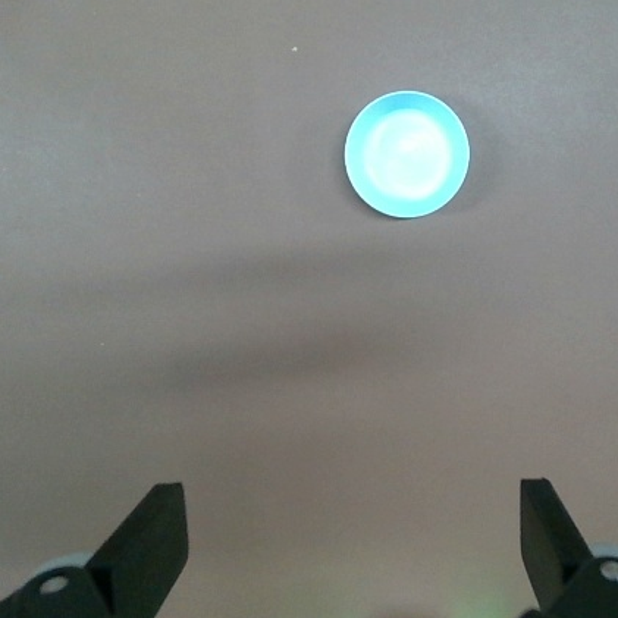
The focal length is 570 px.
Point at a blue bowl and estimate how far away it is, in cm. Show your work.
Pixel: (408, 153)
Edges: (344, 154), (470, 154)
Apparent size = 470 - 344 = 126 px
Real size ≈ 12.6 cm
Depth = focal length * real size / apparent size = 570 * 12.6 / 126 = 57.0 cm
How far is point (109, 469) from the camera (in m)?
0.675
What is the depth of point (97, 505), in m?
0.686
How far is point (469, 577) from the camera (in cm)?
68.5
